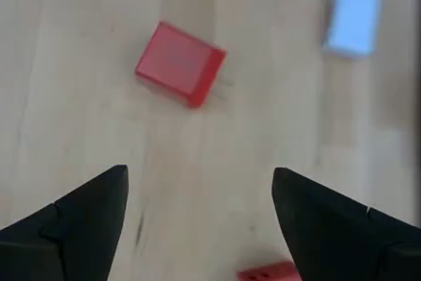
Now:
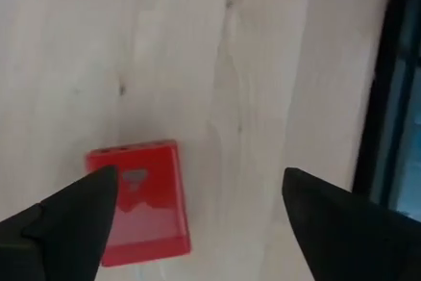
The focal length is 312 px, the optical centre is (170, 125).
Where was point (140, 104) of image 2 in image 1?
[265, 236]
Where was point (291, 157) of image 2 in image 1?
hidden
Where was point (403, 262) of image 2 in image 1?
on the gripper
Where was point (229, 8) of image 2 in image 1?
[316, 165]
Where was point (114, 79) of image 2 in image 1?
[247, 220]
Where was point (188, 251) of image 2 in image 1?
out of view
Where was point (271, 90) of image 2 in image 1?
hidden
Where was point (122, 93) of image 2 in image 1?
[253, 230]
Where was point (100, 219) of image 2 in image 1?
on the gripper
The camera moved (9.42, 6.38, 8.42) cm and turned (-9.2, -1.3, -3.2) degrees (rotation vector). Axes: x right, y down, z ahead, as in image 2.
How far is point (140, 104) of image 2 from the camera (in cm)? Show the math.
Match in image 1: (265, 236)
Lens distortion: small
With the camera's turn undone = (265, 236) rotated by (9.2, 1.3, 3.2) degrees = (264, 188)
Disparity in x = 264 - 140 = 124 px
Pixels from centre = 264 - 170 = 94 px
Depth = (focal length × move right - pixels from centre × move ahead) / disparity = (312 × 9.42 - 94 × 8.42) / 124 = (2939.04 - 791.48) / 124 = 2147.56 / 124 = 17.3 cm
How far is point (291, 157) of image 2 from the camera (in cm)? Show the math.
Match in image 1: hidden, so can't triangulate
Estimated depth ≈ 18.1 cm
